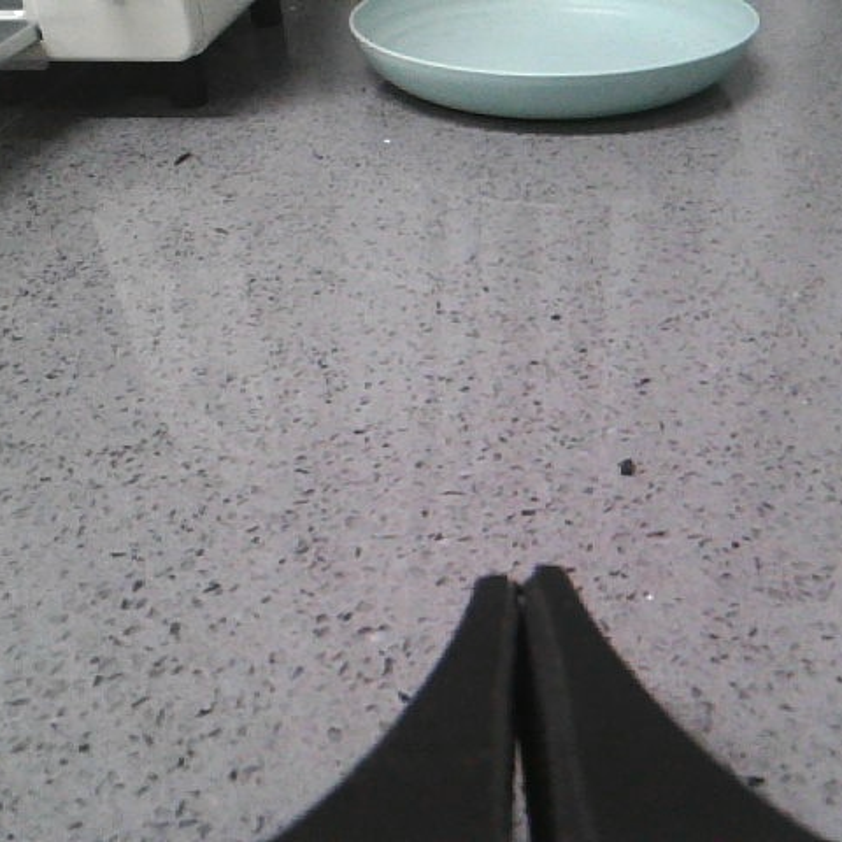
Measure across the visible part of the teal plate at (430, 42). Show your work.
Actual size ≈ 16.5 cm
Opposite edges: (369, 59), (735, 59)
Size in pixels = 735 - 369 = 366 px
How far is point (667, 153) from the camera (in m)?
0.353
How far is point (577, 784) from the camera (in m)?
0.067
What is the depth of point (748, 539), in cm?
18.3
